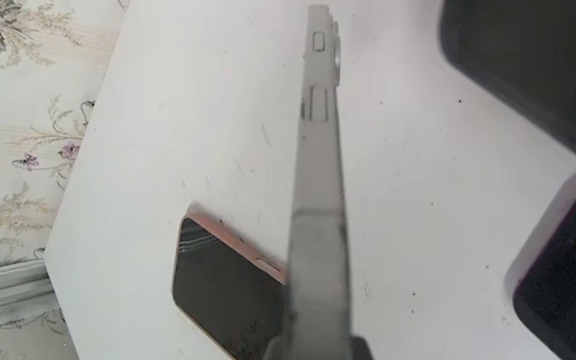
Q1. Depth comparison between the surface at <477, 153> and the surface at <206, 210>: which is farther?
A1. The surface at <206, 210>

Q2. Estimate the distance between the camera and the surface at <206, 295>. Measure in centimeters. Roughly is fine. Say it as you would aloud.
A2. Thirty-nine centimetres

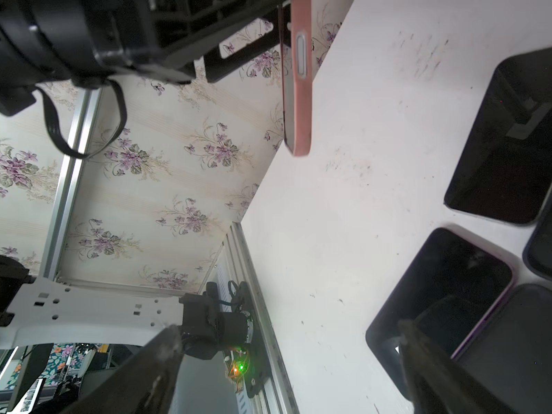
Q3. Depth comparison between the surface at <535, 226> and the surface at <312, 268>: which is farther?
A3. The surface at <312, 268>

Q4. Estimate the distance between the camera and the surface at <52, 216>. Measure in centimeters. Roughly is fine. Say it as you would aloud.
A4. Fifty-three centimetres

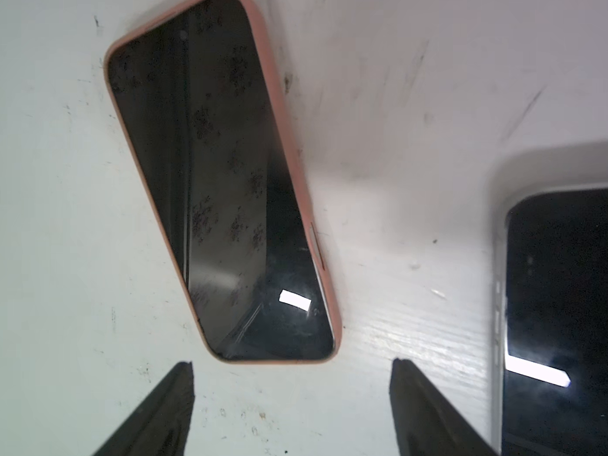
Q5. Depth comparison between the surface at <131, 126> and the surface at <193, 287>: which is farther?
A5. The surface at <193, 287>

Q6. Estimate the distance between the camera and the surface at <363, 346>. Measure in centimeters. Roughly is fine. Say it as you would aloud.
A6. Fourteen centimetres

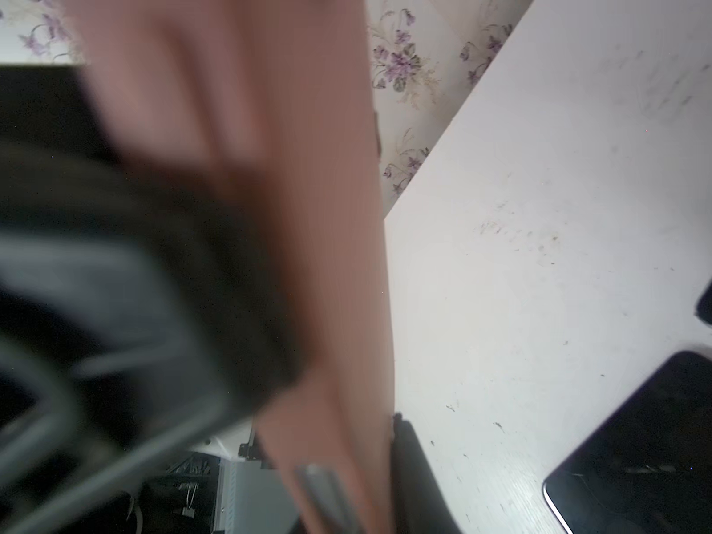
Q7. Depth comparison between the surface at <603, 479> and the surface at <673, 139>: which is farther?
A7. The surface at <673, 139>

Q8. Estimate the distance between the camera and the surface at <486, 284>. Measure in centimeters. Roughly is fine. Say it as you would aloud.
A8. Thirty-four centimetres

